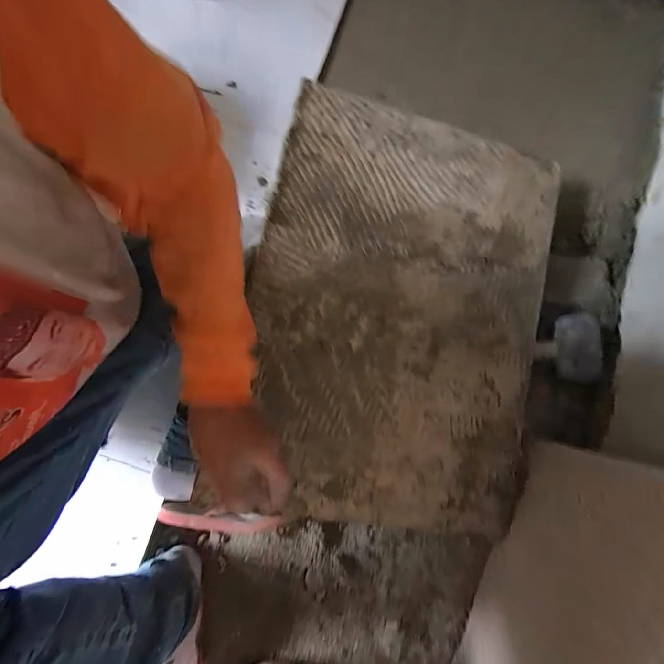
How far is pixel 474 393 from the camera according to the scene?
1.556 feet

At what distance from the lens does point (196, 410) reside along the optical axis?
0.906 ft

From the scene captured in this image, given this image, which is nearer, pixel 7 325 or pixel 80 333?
pixel 7 325

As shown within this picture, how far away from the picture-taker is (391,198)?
1.521ft

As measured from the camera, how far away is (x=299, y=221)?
435 mm

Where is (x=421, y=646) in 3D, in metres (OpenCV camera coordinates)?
(0.129, 0.452, 0.467)

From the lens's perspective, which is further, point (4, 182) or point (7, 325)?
point (7, 325)

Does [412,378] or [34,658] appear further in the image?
[412,378]

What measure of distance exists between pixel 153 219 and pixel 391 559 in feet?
1.821

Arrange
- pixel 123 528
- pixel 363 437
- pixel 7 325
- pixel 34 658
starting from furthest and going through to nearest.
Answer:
pixel 123 528
pixel 363 437
pixel 34 658
pixel 7 325

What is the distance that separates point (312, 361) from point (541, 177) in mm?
448

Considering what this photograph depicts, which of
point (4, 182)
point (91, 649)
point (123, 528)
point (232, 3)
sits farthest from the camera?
point (232, 3)

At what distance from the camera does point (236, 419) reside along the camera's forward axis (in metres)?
0.282

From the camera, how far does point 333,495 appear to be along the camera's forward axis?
434mm

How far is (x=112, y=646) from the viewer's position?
1.010ft

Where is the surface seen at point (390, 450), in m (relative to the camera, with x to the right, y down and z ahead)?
(0.080, 0.164, 0.448)

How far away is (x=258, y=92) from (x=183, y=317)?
2.538 ft

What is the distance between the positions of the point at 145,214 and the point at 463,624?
65.9 cm

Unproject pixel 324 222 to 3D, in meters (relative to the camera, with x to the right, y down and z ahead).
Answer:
(-0.010, -0.150, 0.443)

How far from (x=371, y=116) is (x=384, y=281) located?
23.4 cm

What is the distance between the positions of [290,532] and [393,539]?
0.522 ft

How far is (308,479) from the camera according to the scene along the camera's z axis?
1.400 ft

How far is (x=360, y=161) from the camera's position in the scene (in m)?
0.456
